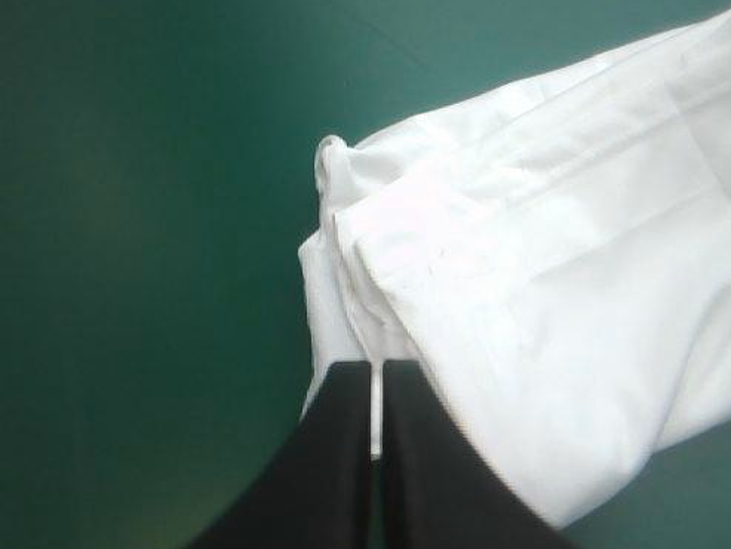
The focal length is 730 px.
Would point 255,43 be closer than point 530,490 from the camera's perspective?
No

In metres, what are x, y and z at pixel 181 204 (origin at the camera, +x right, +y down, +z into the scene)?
(-0.096, -0.037, 0.381)

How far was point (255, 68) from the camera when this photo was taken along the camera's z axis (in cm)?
38.4

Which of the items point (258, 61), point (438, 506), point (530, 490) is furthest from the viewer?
point (258, 61)

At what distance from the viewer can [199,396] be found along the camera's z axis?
0.364 meters

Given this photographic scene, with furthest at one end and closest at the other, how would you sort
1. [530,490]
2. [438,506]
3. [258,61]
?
[258,61] > [530,490] > [438,506]

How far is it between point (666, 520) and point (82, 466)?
0.895 ft

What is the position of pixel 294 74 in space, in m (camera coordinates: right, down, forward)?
(-0.037, -0.105, 0.379)

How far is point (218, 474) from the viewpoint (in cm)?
35.5

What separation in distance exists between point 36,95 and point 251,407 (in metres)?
0.215

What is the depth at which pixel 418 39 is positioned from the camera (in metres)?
0.369

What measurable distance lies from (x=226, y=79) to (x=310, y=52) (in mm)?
48

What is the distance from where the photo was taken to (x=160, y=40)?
397 millimetres

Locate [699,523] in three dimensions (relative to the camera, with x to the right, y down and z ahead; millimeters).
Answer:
(145, 107, 329)

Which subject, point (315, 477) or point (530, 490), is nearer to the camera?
point (315, 477)

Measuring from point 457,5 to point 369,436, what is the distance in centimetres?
31.4

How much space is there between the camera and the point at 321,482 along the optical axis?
3.24 inches

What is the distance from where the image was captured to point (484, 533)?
73 mm

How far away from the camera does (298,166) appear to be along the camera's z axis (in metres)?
0.370

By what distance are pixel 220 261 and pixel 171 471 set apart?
102 millimetres

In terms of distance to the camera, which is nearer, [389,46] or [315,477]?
[315,477]

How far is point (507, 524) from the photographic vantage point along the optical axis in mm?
74

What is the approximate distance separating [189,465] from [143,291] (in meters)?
0.089
